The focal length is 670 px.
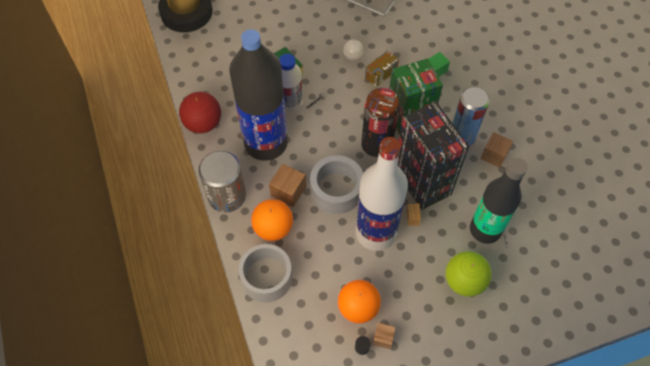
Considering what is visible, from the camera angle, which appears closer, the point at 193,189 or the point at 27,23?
the point at 27,23

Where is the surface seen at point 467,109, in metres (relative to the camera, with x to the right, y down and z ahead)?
(0.257, -0.133, 1.212)

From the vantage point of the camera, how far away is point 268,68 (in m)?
1.09

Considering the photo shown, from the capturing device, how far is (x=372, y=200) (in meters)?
1.05

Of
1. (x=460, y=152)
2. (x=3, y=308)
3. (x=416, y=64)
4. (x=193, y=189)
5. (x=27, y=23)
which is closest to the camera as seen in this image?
(x=3, y=308)

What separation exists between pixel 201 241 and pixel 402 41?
919 mm

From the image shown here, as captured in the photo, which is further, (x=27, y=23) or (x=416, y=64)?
(x=27, y=23)

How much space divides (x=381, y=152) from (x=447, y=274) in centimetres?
29.8

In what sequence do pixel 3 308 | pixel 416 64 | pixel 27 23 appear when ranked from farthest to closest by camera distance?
pixel 27 23, pixel 416 64, pixel 3 308

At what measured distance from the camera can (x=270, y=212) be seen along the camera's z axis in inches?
46.26

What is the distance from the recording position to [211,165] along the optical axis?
46.21 inches

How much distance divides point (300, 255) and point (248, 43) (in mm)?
394

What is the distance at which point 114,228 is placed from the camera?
1983mm

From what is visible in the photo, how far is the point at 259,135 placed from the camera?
4.019 feet

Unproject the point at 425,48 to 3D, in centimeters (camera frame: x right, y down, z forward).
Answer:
(21.6, -29.0, 144.2)

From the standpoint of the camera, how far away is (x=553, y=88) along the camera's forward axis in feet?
4.56

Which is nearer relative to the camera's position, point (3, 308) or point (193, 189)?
point (3, 308)

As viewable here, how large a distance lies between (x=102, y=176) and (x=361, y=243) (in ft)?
3.79

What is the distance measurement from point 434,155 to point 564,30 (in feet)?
1.88

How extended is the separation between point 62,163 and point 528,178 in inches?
40.92

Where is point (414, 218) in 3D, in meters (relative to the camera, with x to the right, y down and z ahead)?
(0.162, 0.064, 1.217)

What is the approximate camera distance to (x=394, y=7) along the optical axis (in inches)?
58.99

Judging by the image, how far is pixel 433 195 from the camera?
1220mm
